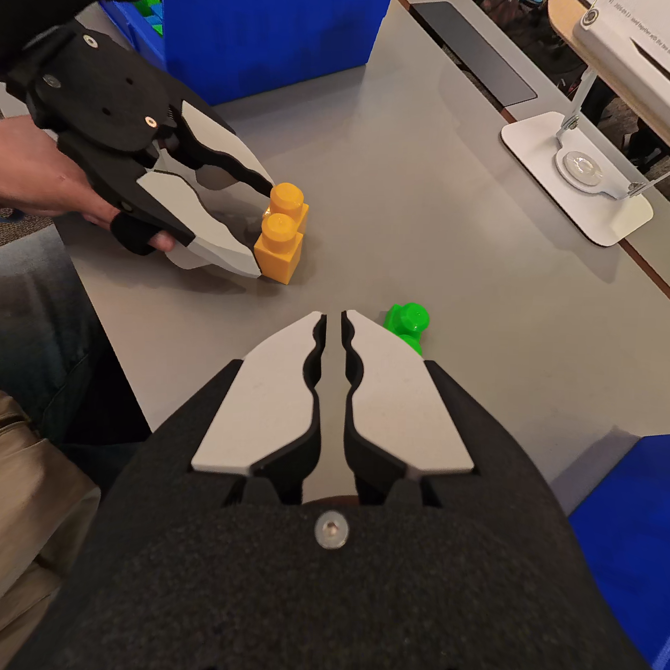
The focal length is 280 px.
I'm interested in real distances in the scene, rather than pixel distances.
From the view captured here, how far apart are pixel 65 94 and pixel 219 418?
19.0cm

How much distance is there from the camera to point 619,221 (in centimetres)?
39.6

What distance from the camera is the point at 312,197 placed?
0.304m

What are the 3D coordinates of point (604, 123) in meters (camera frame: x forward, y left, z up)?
(1.944, -1.862, 1.466)

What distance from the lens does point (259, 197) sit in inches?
11.39

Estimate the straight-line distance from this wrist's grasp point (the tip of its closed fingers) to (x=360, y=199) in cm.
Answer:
22.8

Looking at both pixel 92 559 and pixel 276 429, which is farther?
pixel 276 429

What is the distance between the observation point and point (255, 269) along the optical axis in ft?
0.724

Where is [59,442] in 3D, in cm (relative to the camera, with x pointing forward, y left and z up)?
(36.8, 36.0, -14.1)

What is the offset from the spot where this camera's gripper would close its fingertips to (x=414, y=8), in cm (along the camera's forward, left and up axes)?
(33.9, -13.6, 55.1)

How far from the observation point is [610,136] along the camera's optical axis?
6.255 ft

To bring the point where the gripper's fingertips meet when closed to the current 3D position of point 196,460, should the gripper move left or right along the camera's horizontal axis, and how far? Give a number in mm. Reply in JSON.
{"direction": "left", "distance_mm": 31}

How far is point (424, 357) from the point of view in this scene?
26.8 cm

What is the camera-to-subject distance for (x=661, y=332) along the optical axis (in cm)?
34.5

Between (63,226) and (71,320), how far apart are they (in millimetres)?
213

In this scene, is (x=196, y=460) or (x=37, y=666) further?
(x=196, y=460)

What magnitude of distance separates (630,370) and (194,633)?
44.7 centimetres

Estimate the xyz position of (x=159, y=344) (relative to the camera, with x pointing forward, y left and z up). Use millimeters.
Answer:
(223, 139, -7)

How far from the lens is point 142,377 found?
0.213 meters

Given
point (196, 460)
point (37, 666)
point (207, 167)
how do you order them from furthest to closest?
point (207, 167) > point (196, 460) > point (37, 666)

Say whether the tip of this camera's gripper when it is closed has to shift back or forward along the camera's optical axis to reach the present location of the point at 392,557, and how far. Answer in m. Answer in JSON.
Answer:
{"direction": "back", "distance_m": 0.098}

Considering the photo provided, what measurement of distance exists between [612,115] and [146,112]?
310.6cm

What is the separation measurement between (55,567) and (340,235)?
396 millimetres

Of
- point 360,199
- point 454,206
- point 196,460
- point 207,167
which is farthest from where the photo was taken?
point 454,206

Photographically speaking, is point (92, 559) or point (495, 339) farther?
point (495, 339)

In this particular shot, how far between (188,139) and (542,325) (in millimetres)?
374

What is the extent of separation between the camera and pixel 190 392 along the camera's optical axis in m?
0.217
